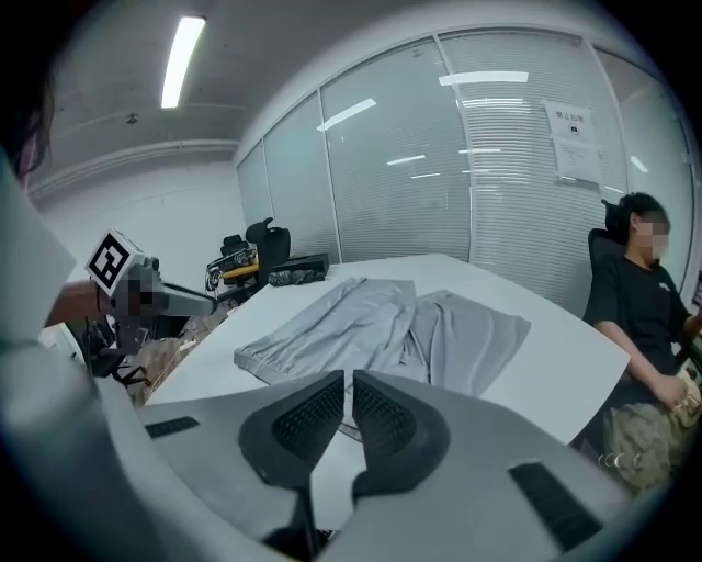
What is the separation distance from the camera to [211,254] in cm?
222.5

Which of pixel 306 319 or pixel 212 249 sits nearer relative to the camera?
pixel 306 319

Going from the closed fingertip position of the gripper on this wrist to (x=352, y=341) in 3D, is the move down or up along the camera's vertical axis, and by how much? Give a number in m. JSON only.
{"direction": "down", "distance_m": 0.058}

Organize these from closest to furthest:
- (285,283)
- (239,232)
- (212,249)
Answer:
(285,283) < (212,249) < (239,232)

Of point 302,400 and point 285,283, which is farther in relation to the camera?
point 285,283

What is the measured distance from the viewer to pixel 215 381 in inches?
9.30

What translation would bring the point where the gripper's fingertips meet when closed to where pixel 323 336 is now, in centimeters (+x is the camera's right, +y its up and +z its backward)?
(-5.2, -5.4, -23.2)

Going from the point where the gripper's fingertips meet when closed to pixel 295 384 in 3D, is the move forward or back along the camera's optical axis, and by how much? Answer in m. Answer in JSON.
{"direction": "back", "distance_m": 0.025}

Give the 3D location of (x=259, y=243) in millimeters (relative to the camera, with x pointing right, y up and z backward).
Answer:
(-652, 303, -1075)

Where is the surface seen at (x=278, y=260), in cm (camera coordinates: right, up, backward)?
(-48.1, 16.4, -103.6)

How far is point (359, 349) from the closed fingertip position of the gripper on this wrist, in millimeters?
199

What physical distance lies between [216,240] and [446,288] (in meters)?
3.17

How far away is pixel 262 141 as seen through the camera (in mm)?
1595

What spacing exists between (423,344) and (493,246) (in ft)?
3.16

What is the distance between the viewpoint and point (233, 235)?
244.2 cm

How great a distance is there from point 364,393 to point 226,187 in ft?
11.25

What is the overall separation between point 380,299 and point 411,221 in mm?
842

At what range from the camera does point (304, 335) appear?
0.35 metres

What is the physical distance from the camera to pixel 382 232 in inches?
48.40

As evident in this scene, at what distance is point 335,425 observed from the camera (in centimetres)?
8.8

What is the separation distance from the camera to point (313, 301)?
1.740 feet

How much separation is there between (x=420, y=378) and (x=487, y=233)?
1.03 metres

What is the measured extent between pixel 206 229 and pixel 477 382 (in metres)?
3.32

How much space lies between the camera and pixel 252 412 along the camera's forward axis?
5.0 cm

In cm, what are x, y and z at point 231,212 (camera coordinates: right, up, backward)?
(-203.2, 125.1, -234.3)

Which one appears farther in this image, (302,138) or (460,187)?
(302,138)

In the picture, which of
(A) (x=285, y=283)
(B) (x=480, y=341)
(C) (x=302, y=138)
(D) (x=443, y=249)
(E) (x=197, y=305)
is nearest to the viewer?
(E) (x=197, y=305)
